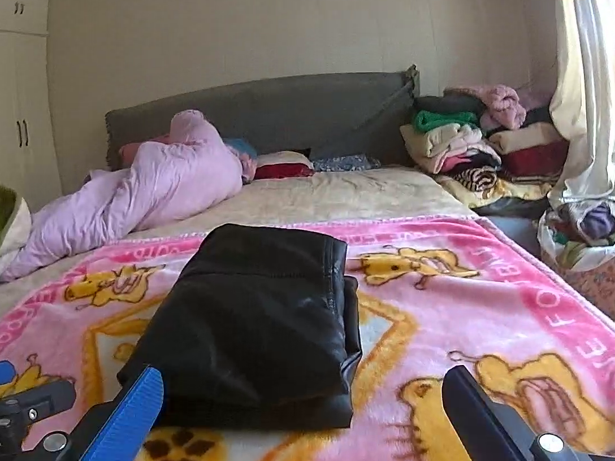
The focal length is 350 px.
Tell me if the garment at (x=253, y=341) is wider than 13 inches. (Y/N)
N
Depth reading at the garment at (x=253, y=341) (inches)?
11.2 inches
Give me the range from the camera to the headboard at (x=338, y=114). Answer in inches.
77.9 inches
